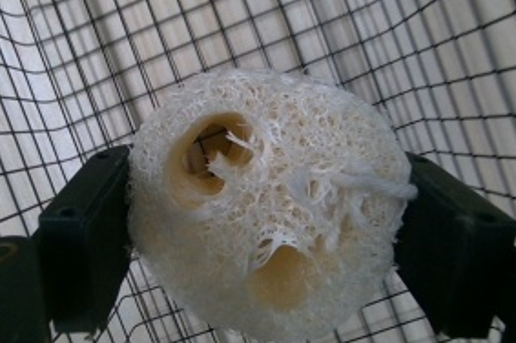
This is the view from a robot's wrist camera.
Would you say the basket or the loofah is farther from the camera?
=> The farther one is the basket.
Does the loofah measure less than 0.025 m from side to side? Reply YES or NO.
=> NO
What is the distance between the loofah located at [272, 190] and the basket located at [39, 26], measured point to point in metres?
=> Somewhere around 0.148 m.
